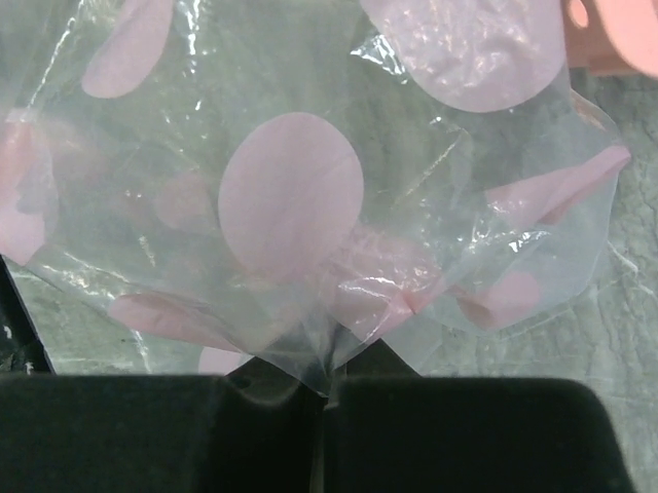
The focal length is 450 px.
- Euclidean distance the spot at <431, 374> to the spot at <372, 418> (inches): 7.4
- camera-to-spot at <653, 47> distance (inches): 3.6
- depth to the spot at <576, 49> (inches): 4.7
- camera proximity the spot at <251, 365> vs the spot at <637, 462>: spot at <251, 365>
- more distant: the spot at <431, 374> or the spot at <372, 418>: spot at <431, 374>
